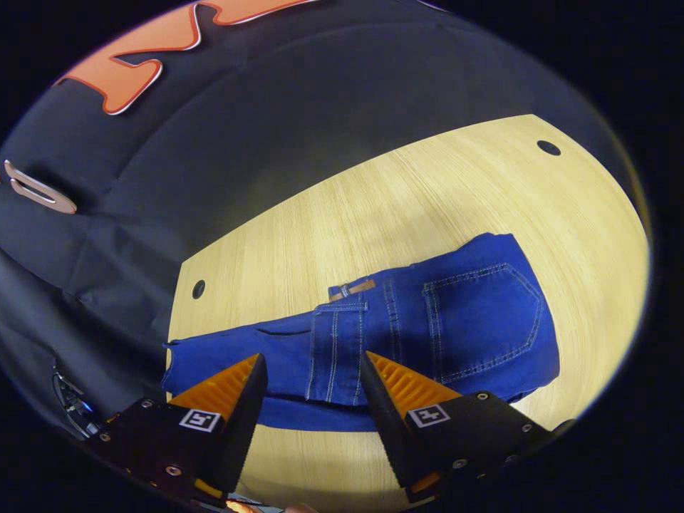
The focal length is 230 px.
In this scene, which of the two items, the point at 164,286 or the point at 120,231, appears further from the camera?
the point at 164,286

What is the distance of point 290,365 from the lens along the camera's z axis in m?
0.246

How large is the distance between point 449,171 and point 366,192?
0.156 metres

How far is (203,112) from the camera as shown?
0.213 m

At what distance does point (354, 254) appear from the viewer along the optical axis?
332mm

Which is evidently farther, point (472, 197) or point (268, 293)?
point (268, 293)

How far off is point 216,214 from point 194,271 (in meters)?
0.214

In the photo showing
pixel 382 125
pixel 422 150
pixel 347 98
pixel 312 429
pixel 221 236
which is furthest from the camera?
pixel 221 236

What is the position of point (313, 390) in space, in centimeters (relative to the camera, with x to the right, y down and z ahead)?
(-2.6, 17.0, 21.4)

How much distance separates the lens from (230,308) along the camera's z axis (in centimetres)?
39.0

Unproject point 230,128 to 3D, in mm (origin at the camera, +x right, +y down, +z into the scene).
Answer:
(-157, -222, 261)

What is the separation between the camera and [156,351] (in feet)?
2.040

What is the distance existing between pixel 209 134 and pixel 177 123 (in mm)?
58

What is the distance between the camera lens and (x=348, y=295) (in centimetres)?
27.5

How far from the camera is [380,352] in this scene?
0.211 metres

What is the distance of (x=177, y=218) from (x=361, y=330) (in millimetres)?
463

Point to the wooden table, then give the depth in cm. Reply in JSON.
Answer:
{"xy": [347, 214], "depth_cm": 38.1}

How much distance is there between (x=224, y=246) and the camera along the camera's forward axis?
1.665 feet
